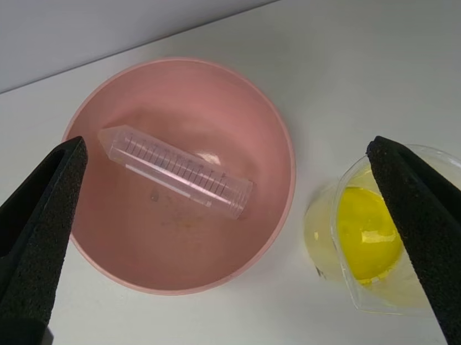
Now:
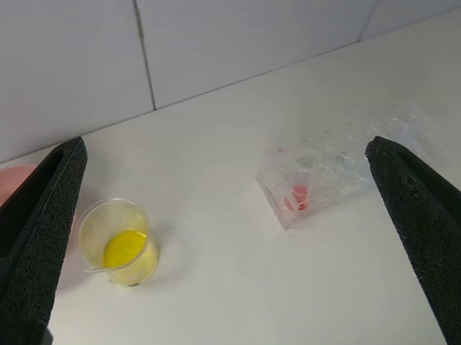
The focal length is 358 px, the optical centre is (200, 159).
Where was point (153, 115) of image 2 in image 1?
out of view
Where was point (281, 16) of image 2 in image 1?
out of view
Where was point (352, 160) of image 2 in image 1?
out of view
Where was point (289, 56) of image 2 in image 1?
out of view
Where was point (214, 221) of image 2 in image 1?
out of view
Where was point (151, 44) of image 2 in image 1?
out of view
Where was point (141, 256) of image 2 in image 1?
hidden
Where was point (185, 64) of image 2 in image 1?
out of view
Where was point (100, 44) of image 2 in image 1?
out of view
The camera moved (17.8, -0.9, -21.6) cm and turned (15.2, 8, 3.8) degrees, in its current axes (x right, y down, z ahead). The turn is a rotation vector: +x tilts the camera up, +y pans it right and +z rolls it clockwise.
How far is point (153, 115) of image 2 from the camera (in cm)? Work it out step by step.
In image 1: out of view, so can't triangulate
Estimated depth ≈ 59.6 cm
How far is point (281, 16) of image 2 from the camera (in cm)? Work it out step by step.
In image 1: out of view, so can't triangulate
Estimated depth ≈ 52.3 cm
